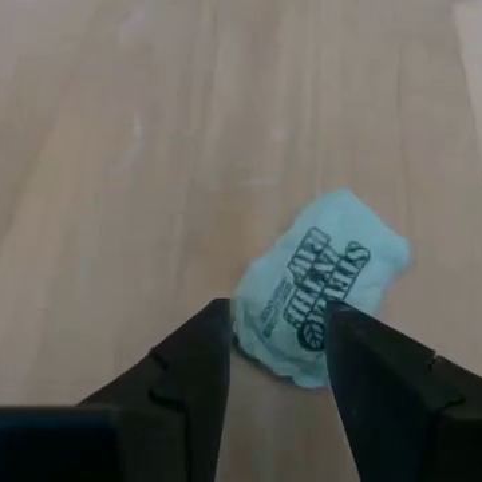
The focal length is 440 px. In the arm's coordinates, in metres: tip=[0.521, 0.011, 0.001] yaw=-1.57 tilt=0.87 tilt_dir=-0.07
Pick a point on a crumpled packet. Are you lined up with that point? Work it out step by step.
Crumpled packet: at (263, 351)
Going straight down, the gripper lands at: (273, 317)
Gap right in the image ≈ -0.003 m
Gap up in the image ≈ -0.009 m
Image right, in the arm's axes = (cos(yaw), sin(yaw)) = (cos(-1.57), sin(-1.57)) = (0.001, -1.000)
Image up, in the arm's axes = (-sin(yaw), cos(yaw)) = (1.000, 0.001)
Move = gap right · image right + gap up · image up = -0.003 · (0.001, -1.000) + (-0.009) · (1.000, 0.001) = (-0.009, 0.003) m
Goal = tip + move = (0.521, 0.011) + (-0.009, 0.003) = (0.512, 0.014) m
Length of the move = √((-0.009)² + 0.003²) = 0.009 m
Lined up (within 0.02 m)? 0.009 < 0.02, so yes
